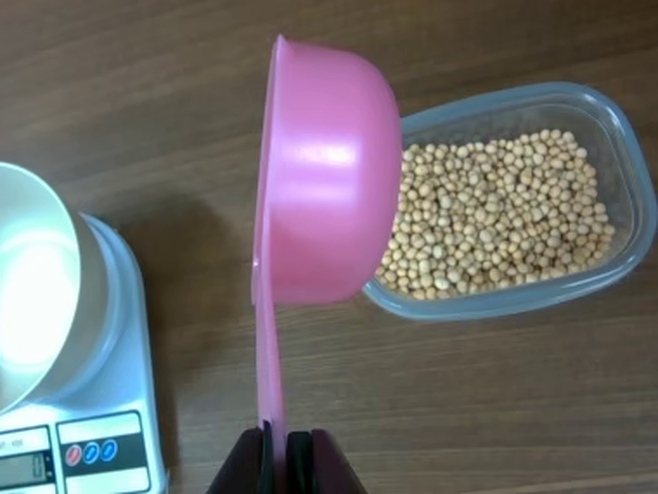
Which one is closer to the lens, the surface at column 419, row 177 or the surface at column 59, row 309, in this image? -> The surface at column 419, row 177
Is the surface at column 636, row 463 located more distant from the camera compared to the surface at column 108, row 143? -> No
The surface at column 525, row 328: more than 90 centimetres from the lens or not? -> No
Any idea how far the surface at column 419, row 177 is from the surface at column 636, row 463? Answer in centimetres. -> ~21 centimetres
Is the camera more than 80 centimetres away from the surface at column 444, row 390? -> No
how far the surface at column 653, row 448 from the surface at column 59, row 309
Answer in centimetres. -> ~39 centimetres
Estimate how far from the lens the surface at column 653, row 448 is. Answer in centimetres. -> ~34 centimetres
